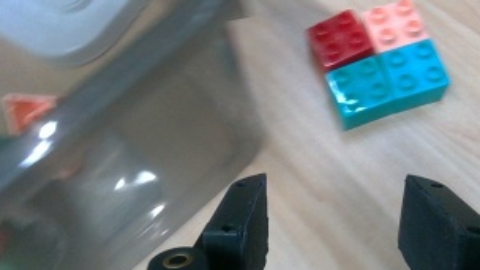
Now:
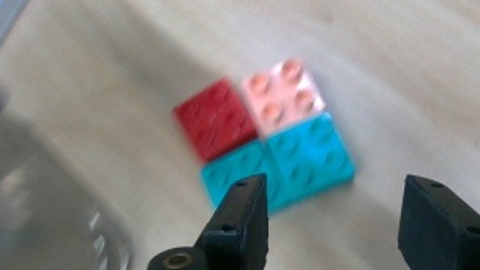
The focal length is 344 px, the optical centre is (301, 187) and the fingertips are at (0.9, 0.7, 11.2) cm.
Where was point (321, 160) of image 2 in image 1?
[423, 73]
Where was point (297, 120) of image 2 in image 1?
[406, 42]
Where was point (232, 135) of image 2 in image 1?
[353, 50]
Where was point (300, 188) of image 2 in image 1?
[405, 92]
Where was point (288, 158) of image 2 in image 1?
[397, 69]
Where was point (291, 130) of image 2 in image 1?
[400, 48]
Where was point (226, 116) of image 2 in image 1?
[349, 36]
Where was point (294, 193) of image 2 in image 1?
[400, 95]
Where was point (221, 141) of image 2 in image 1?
[344, 54]
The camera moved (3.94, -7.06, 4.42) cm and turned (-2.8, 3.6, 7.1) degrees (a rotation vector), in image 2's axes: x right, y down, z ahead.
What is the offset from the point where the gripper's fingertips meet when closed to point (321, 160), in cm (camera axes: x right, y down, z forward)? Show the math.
Match in image 1: (423, 73)
Lens distortion: small
Without the rotation = (423, 73) rotated by (2.8, -3.6, -7.1) degrees = (385, 43)
Parallax in y = 43 − 160 = -117 px
Pixels from centre = 43 − 187 = -144 px
Depth = (focal length × move down − pixels from centre × move ahead) ÷ parallax = (344 × (-7.06) − (-144) × 4.42) ÷ (-117) = (-2428.64 − (-636.48)) ÷ (-117) = -1792.16 ÷ (-117) = 15.3 cm
Right of the camera = (x − centre x) × depth ÷ focal length = (321 − 301) × 15.3 ÷ 344 = 0.9 cm
Down from the camera = (y − centre y) × depth ÷ focal length = (160 − 187) × 15.3 ÷ 344 = -1.2 cm
Offset = (right, down, depth) − fingertips = (0.9, -1.2, 15.3) − (0.9, 0.7, 11.2) = (0.0, -1.9, 4.1) cm
Between the fingers? no
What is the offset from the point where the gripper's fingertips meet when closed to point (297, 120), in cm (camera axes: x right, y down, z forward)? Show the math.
Match in image 1: (406, 42)
Lens distortion: small
Without the rotation = (406, 42) rotated by (2.8, -3.6, -7.1) degrees = (365, 14)
Parallax in y = 14 − 120 = -106 px
Pixels from centre = 14 − 187 = -173 px
Depth = (focal length × move down − pixels from centre × move ahead) ÷ parallax = (344 × (-7.06) − (-173) × 4.42) ÷ (-106) = (-2428.64 − (-764.66)) ÷ (-106) = -1663.98 ÷ (-106) = 15.7 cm
Right of the camera = (x − centre x) × depth ÷ focal length = (297 − 301) × 15.7 ÷ 344 = -0.2 cm
Down from the camera = (y − centre y) × depth ÷ focal length = (120 − 187) × 15.7 ÷ 344 = -3.1 cm
Offset = (right, down, depth) − fingertips = (-0.2, -3.1, 15.7) − (0.9, 0.7, 11.2) = (-1.1, -3.8, 4.5) cm
Between the fingers? no
